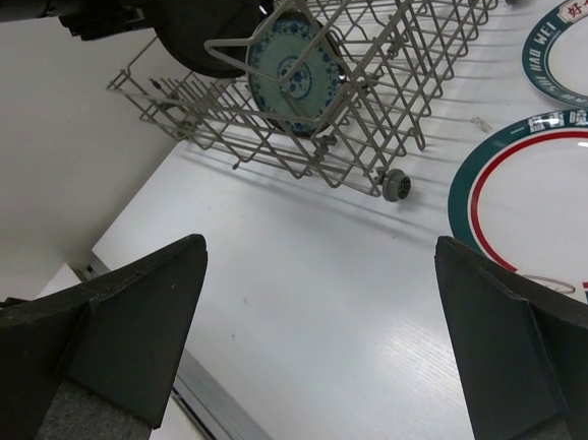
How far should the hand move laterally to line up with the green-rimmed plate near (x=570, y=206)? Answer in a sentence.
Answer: With respect to the gripper tips, the lateral displacement of the green-rimmed plate near (x=570, y=206) is 8.2 in right.
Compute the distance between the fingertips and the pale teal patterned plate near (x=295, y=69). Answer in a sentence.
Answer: The distance separating the pale teal patterned plate near (x=295, y=69) from the fingertips is 7.2 in.
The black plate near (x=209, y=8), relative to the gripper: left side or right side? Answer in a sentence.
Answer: Relative to my fingers, the black plate near (x=209, y=8) is on my left.
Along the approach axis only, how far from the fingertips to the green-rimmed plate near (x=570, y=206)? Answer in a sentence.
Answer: Along the tool axis, the green-rimmed plate near (x=570, y=206) sits beyond the tool tip by 5.2 in.
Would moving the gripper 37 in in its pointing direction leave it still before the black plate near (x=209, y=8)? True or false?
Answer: False
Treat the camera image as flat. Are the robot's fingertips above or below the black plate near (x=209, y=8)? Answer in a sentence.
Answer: The robot's fingertips appear below the black plate near (x=209, y=8) in the camera image.
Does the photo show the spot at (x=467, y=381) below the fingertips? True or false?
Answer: True.
